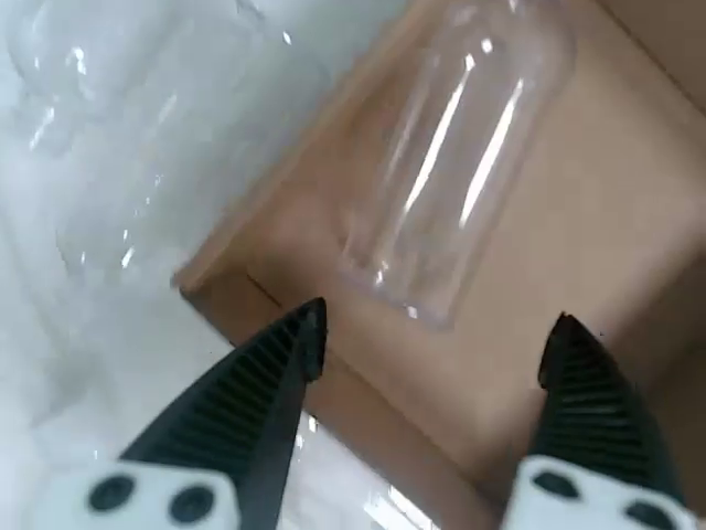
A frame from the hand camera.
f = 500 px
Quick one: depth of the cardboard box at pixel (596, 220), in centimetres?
Estimated at 18.2 cm.
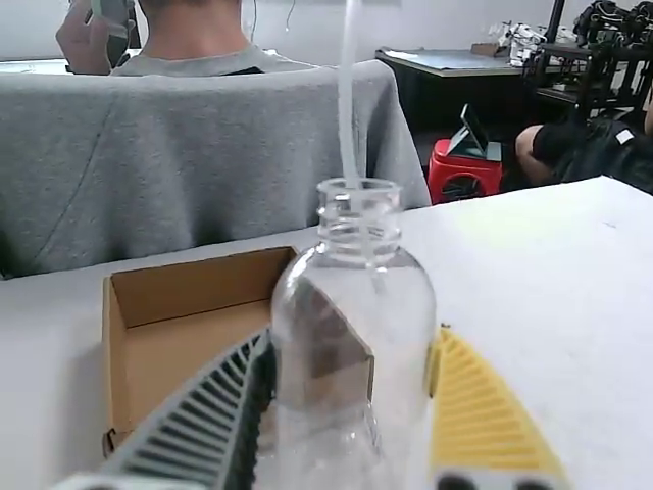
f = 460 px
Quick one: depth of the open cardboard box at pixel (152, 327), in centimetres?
Estimated at 39.7 cm.
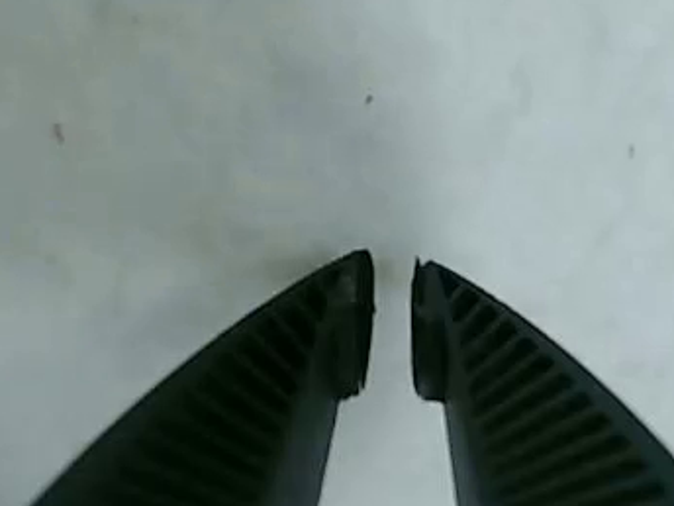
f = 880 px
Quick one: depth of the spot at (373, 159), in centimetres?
Estimated at 13.0 cm.
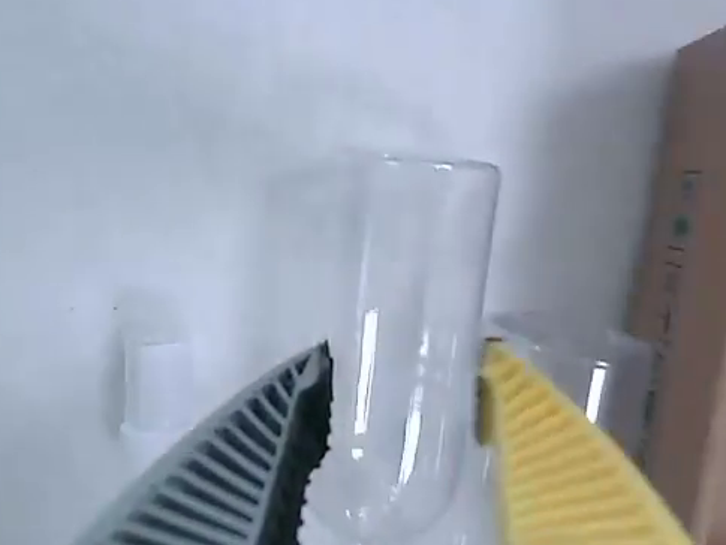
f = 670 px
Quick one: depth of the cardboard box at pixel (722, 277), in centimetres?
Estimated at 13.7 cm.
